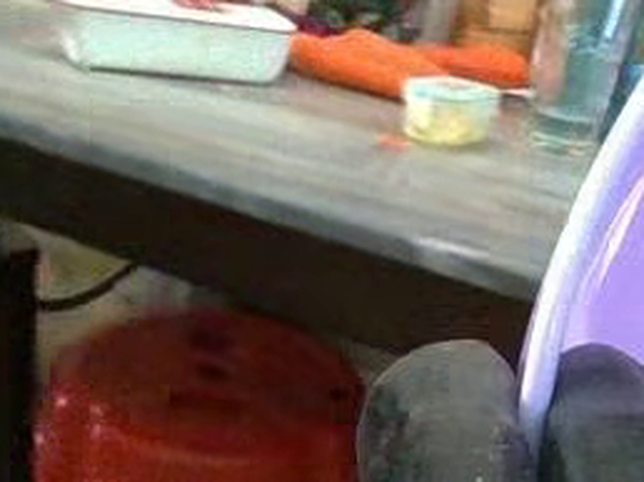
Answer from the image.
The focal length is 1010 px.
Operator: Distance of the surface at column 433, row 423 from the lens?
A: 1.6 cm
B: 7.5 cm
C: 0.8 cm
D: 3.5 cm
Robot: B
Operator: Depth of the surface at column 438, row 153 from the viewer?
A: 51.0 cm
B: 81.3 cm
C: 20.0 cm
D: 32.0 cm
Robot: B
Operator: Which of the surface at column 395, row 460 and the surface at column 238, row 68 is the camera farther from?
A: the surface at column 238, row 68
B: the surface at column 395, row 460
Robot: A
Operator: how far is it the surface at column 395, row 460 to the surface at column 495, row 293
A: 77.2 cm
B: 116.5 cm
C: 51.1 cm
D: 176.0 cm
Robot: C
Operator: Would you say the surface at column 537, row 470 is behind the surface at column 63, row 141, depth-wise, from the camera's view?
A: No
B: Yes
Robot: A
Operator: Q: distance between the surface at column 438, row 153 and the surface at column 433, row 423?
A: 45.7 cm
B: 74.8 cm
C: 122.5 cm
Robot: B
